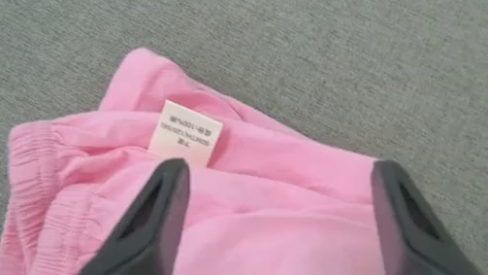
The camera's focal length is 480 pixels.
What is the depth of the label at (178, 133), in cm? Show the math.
Actual size ≈ 2.7 cm
Edge pixels: (156, 125), (216, 147)
Size in pixels = √((216 − 156)² + (147 − 125)²) = 64 px
Distance from the camera = focal length × actual size ÷ size in pixels = 480 × 2.7 ÷ 64 = 20.2 cm
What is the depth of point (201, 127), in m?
0.204
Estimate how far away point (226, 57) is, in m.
0.258
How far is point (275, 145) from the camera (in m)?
0.213
